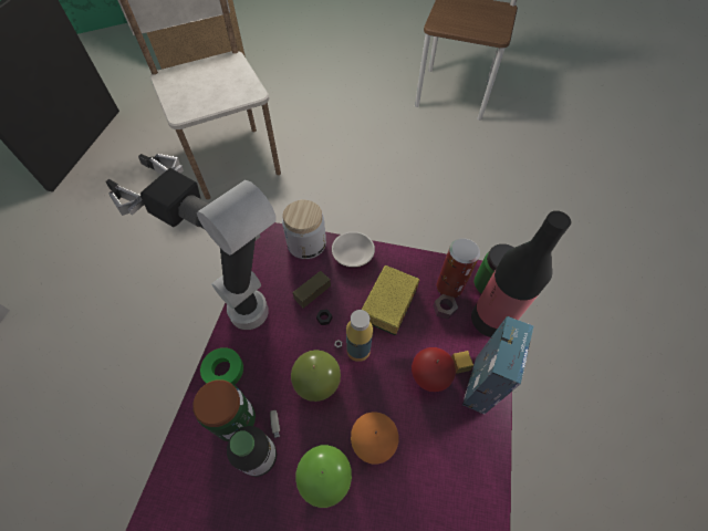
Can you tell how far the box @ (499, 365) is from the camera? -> The camera is 55.6 centimeters from the box @ (499, 365).
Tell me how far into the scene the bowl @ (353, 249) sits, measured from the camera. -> Maybe 86.3 centimeters.
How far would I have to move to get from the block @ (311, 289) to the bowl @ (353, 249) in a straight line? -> They're about 13.7 centimeters apart.
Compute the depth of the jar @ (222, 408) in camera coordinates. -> Estimated at 57.6 centimeters.
